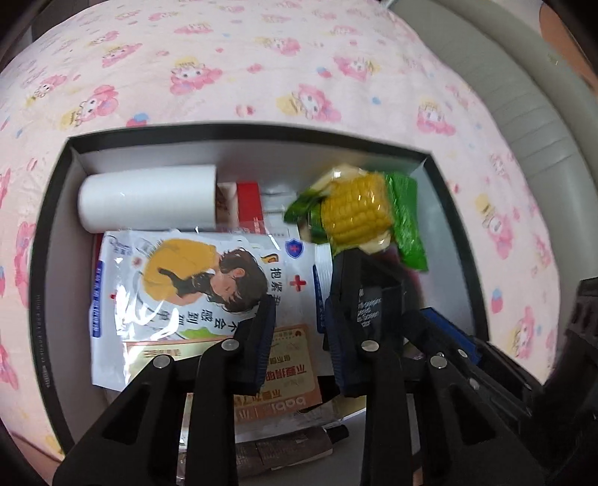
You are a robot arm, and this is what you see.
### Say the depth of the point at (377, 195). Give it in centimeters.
14.7 cm

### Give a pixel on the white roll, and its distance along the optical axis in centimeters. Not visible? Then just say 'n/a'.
(145, 198), 11.4 cm

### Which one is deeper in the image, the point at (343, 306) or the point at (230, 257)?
the point at (230, 257)

